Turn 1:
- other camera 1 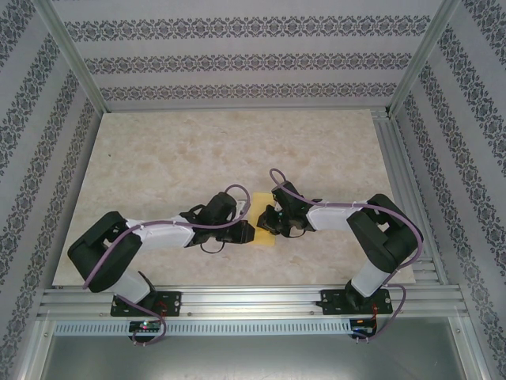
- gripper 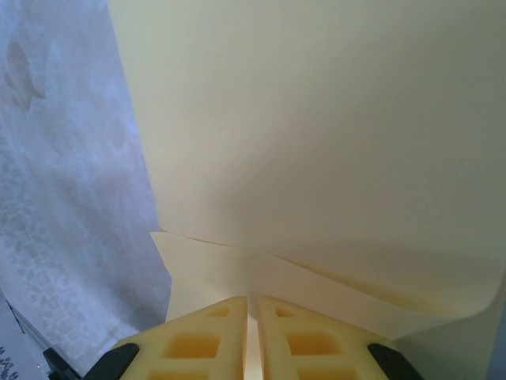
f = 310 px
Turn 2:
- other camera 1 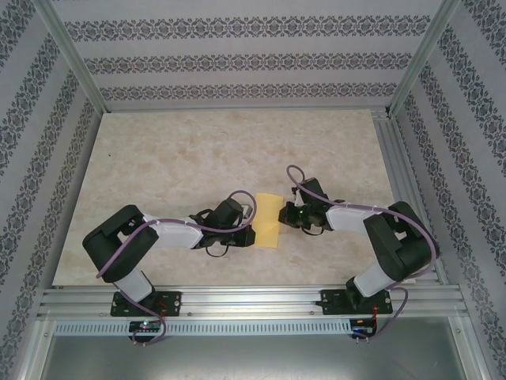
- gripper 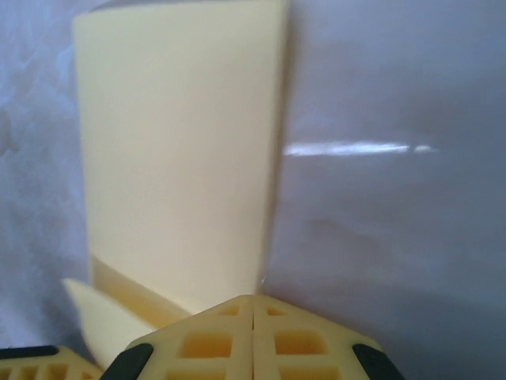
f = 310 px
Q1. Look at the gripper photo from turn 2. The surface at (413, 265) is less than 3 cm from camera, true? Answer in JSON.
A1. {"estimate": false}

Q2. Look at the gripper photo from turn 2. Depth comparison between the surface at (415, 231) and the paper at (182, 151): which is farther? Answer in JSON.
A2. {"estimate": "paper at (182, 151)"}

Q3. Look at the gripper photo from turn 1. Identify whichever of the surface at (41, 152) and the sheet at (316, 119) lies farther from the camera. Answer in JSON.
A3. {"estimate": "surface at (41, 152)"}

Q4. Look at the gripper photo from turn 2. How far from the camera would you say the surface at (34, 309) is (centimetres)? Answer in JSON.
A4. {"estimate_cm": 20.8}

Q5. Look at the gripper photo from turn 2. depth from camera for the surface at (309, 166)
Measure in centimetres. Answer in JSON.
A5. {"estimate_cm": 7.6}

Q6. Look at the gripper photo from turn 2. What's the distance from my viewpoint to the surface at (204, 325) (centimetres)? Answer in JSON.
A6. {"estimate_cm": 7.1}

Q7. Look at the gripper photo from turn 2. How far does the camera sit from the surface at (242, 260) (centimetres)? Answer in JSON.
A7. {"estimate_cm": 9.3}

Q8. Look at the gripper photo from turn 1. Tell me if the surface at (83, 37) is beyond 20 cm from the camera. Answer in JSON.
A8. {"estimate": false}

